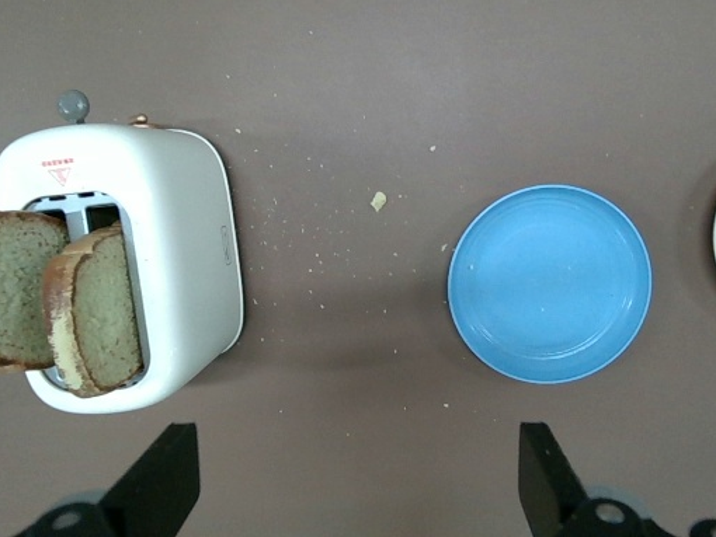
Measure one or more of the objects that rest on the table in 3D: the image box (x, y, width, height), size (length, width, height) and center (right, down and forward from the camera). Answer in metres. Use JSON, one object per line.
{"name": "blue plate", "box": [448, 185, 203, 198], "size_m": [0.195, 0.194, 0.016], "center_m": [0.191, 0.017, 0.538]}

